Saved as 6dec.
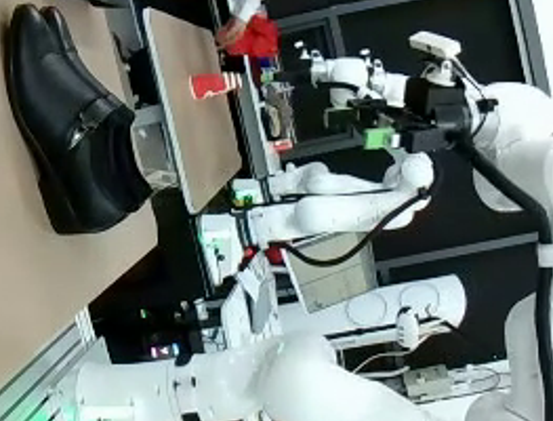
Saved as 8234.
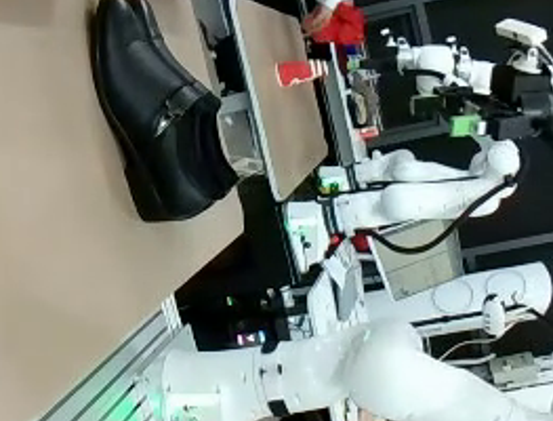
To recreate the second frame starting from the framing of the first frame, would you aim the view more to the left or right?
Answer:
Left
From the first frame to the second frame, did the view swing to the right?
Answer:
No
